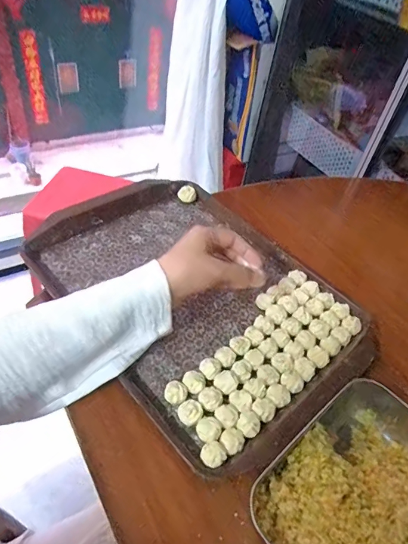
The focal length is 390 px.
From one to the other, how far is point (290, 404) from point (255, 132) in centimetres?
112.4

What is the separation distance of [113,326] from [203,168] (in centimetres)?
107.9

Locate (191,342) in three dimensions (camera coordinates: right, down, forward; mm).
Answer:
(-14, 82, 451)

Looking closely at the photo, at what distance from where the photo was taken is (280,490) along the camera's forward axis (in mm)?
327

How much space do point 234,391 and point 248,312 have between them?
120 mm

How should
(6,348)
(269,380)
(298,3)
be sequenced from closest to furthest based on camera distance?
1. (6,348)
2. (269,380)
3. (298,3)

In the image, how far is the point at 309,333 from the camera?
1.543 feet

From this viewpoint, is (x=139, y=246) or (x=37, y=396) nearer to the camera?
(x=37, y=396)

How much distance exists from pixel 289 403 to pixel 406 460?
0.123 meters

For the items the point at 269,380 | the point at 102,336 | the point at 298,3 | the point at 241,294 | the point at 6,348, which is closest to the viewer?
the point at 6,348

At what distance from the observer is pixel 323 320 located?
48.7cm

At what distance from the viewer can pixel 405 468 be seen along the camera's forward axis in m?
0.374

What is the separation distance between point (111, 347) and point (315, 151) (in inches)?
46.80

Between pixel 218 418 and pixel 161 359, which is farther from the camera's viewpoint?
pixel 161 359

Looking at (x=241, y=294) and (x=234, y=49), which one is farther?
(x=234, y=49)

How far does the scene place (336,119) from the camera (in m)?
1.287

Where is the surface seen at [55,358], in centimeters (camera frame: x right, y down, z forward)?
(-13.7, 7.9, 35.7)

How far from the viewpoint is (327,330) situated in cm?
47.8

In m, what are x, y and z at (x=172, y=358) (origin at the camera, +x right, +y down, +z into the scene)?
(-0.036, 0.097, 0.436)

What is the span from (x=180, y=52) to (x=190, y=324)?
1084 mm

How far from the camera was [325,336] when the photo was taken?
1.547 ft

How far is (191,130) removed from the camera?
1.365 m

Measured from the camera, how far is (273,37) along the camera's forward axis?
3.788 ft
